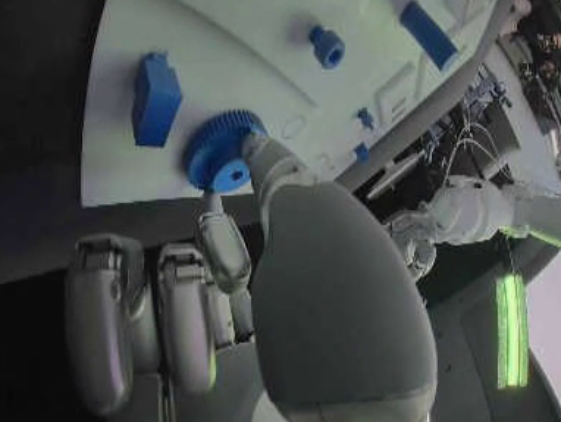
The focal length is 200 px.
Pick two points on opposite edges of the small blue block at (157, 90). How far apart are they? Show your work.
Actual size ≈ 3.1 cm
Edges: (153, 145), (161, 55)
Apparent size = sqrt((161 - 153)^2 + (145 - 55)^2) = 90 px
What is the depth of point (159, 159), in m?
0.113
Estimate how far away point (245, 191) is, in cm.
22.7
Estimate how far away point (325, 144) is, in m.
0.227
